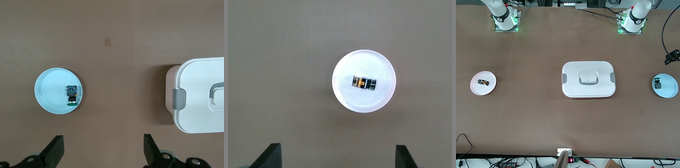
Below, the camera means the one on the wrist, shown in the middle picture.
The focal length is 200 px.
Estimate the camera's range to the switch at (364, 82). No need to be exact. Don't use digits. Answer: five hundred forty-nine millimetres
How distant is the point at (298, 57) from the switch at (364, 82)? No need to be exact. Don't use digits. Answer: two hundred nine millimetres
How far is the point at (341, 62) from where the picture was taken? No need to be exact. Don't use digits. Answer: five hundred sixty-six millimetres
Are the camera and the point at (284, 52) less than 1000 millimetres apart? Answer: yes
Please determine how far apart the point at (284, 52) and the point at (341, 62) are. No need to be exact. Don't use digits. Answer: one hundred seventy-one millimetres
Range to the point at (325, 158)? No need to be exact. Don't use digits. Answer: six hundred twenty-seven millimetres
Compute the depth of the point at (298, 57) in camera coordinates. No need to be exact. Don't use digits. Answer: five hundred eighty-three millimetres
